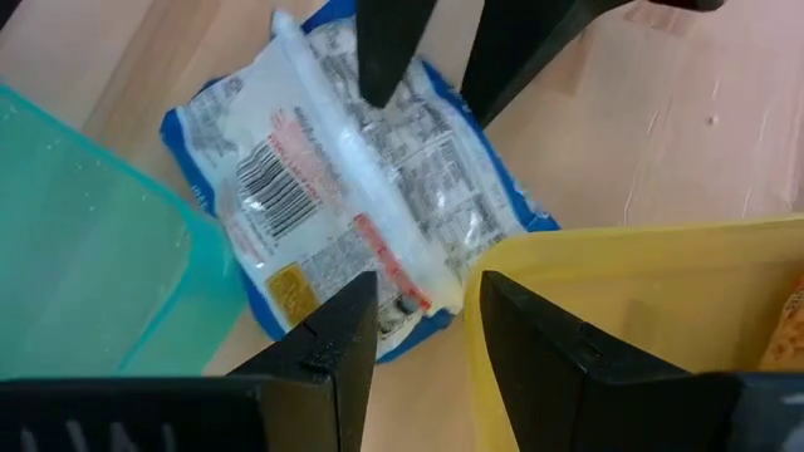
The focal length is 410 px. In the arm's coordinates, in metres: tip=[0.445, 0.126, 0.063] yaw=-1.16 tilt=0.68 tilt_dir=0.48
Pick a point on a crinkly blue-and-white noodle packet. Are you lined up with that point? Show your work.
Crinkly blue-and-white noodle packet: at (346, 239)
Where the gripper would land if lowered straight down: (435, 304)
Gap right in the image: about -0.028 m
Gap up in the image: about 0.020 m
Image right, in the arm's axes = (cos(yaw), sin(yaw)) = (cos(-1.16), sin(-1.16)) = (0.399, -0.917)
Image up, in the arm's axes = (-sin(yaw), cos(yaw)) = (0.917, 0.399)
Move = gap right * image right + gap up * image up = -0.028 * (0.399, -0.917) + 0.020 * (0.917, 0.399) = (0.007, 0.034) m
New position = tip + move = (0.445, 0.126) + (0.007, 0.034) = (0.452, 0.160) m
Length of the move = sqrt(0.007^2 + 0.034^2) = 0.035 m
Lined up (within 0.02 m)? 0.035 >= 0.02, so no
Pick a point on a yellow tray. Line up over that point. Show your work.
Yellow tray: at (628, 313)
Where the gripper would land if lowered straight down: (435, 304)
Gap right in the image: about 0.077 m
Gap up in the image: about 0.000 m
Image right, in the arm's axes = (cos(yaw), sin(yaw)) = (cos(-1.16), sin(-1.16)) = (0.399, -0.917)
Image up, in the arm's axes = (-sin(yaw), cos(yaw)) = (0.917, 0.399)
Move = gap right * image right + gap up * image up = 0.077 * (0.399, -0.917) + 0.000 * (0.917, 0.399) = (0.031, -0.071) m
New position = tip + move = (0.445, 0.126) + (0.031, -0.071) = (0.476, 0.055) m
Length of the move = sqrt(0.031^2 + (-0.071)^2) = 0.077 m
Lined up already (within 0.02 m)? 0.077 >= 0.02, so no
